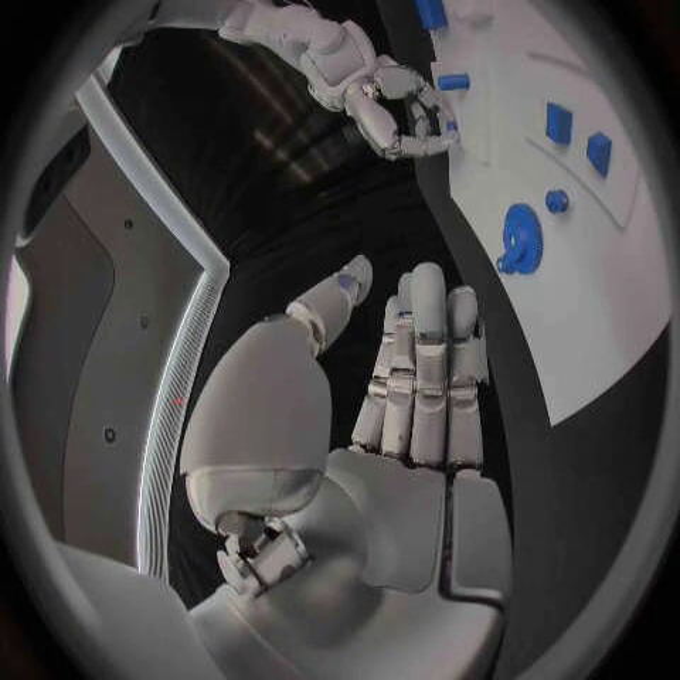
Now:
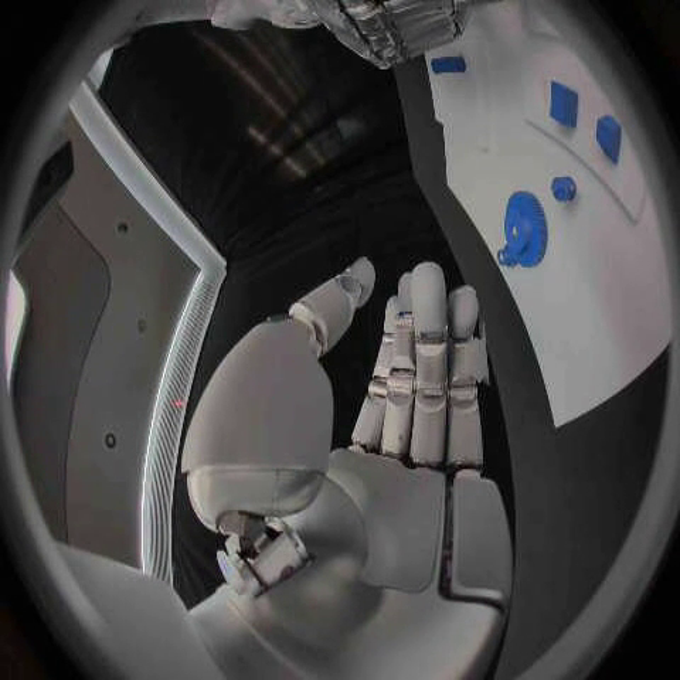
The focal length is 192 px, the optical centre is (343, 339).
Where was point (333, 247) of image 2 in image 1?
[337, 252]
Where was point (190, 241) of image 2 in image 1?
[195, 241]
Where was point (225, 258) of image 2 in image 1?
[229, 259]
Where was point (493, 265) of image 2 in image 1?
[492, 272]
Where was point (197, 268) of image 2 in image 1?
[201, 268]
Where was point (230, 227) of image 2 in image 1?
[234, 229]
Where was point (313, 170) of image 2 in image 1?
[318, 176]
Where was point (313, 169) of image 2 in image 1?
[318, 175]
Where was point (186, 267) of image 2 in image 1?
[190, 266]
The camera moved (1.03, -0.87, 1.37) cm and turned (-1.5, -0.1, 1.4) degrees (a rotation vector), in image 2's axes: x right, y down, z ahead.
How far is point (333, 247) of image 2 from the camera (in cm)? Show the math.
Same point in image 1: (337, 252)
Lens distortion: too large to triangulate
Estimated depth ≈ 95.7 cm
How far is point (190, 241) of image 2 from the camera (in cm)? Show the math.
Same point in image 1: (195, 241)
Lens distortion: too large to triangulate
Estimated depth ≈ 113.6 cm
